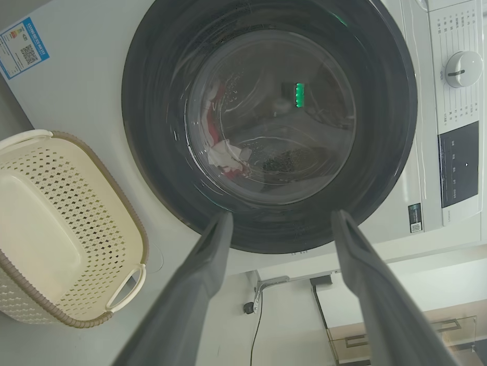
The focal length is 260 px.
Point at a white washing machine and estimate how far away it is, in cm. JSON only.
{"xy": [345, 68], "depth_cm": 37.3}
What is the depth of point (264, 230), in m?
0.458
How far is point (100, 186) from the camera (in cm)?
43.5
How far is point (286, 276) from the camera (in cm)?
121.9
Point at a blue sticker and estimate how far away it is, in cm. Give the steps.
Position in the image: (18, 51)
Endpoints: (7, 29), (29, 68)
Size in the image = sqrt((29 - 7)^2 + (68 - 29)^2) = 45 px
Real size ≈ 6.4 cm
Distance from the camera = focal length * real size / size in the image = 260 * 6.4 / 45 = 37.0 cm
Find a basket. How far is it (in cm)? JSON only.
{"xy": [46, 240], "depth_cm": 41.8}
